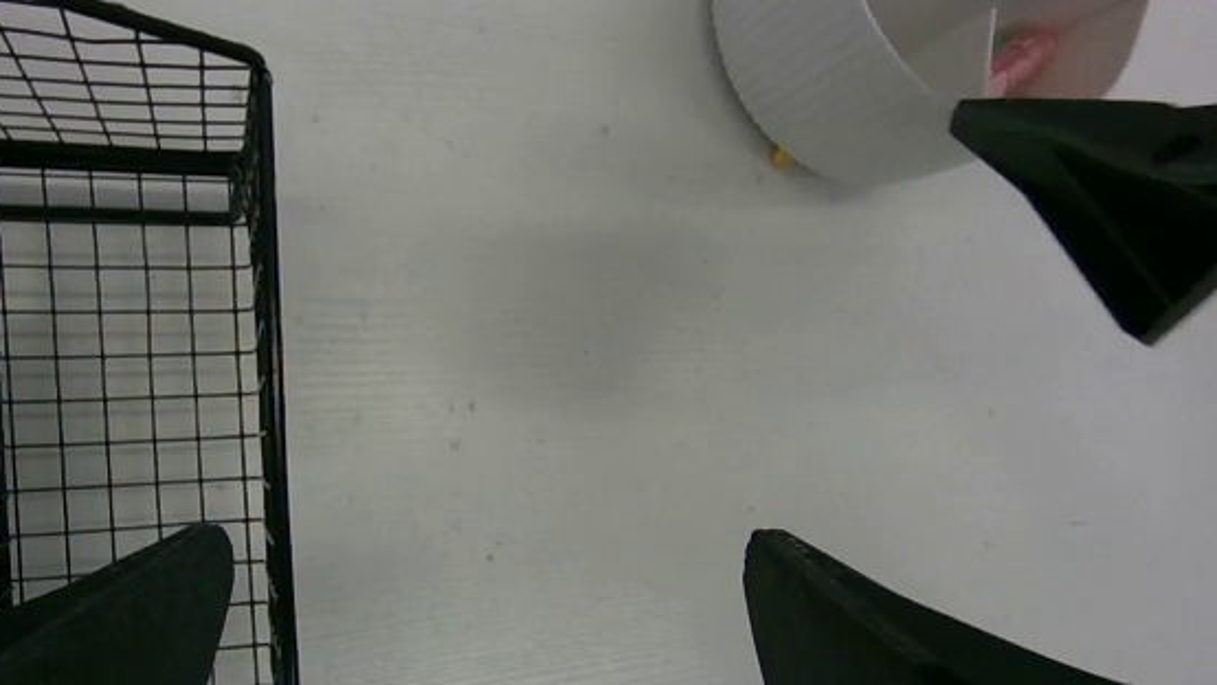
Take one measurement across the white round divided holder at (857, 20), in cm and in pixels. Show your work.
True span ≈ 15.0 cm
Edge pixels: (721, 48), (1132, 48)
Apparent span = 1132 - 721 = 411 px
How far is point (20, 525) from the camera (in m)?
0.275
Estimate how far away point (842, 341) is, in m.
0.385
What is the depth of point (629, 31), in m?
0.349
